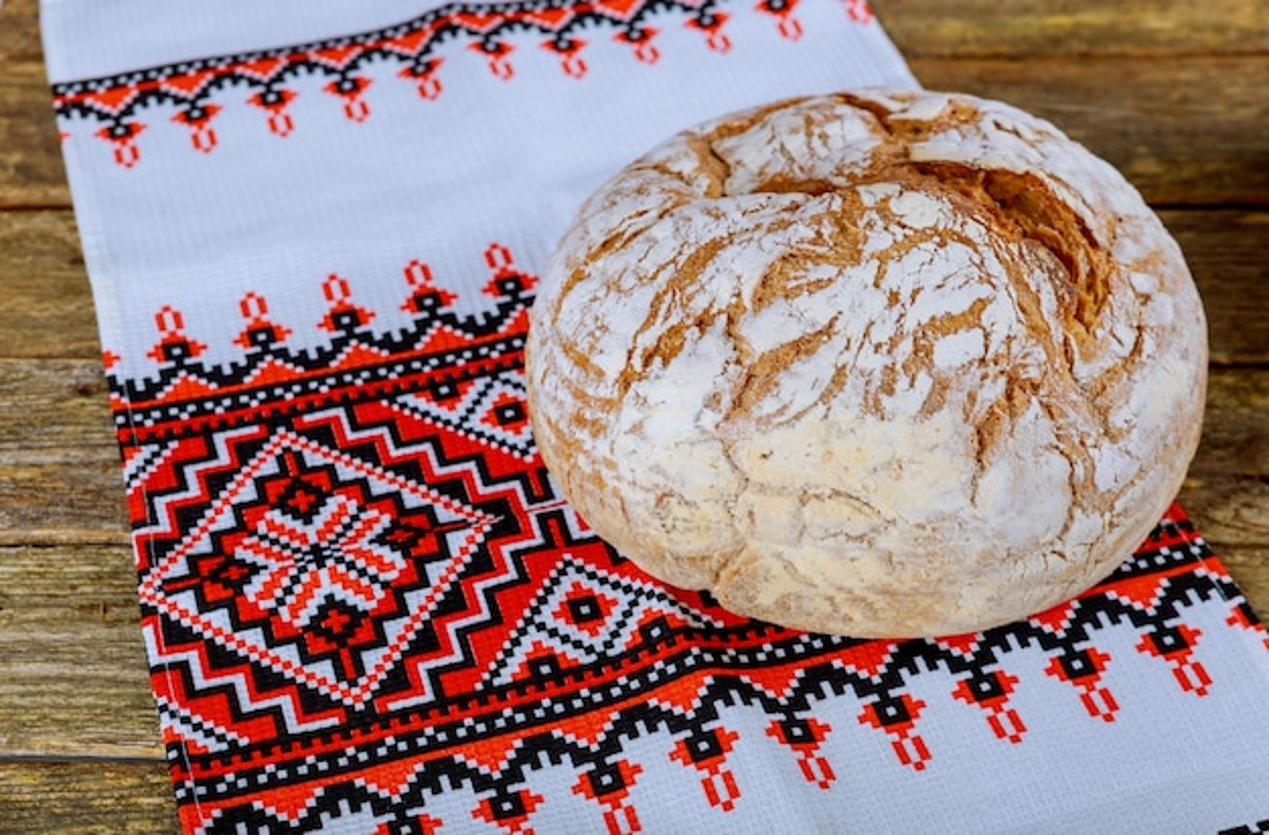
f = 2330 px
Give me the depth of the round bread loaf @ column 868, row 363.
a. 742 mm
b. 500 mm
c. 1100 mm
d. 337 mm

a

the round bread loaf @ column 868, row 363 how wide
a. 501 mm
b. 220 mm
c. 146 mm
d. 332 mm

b

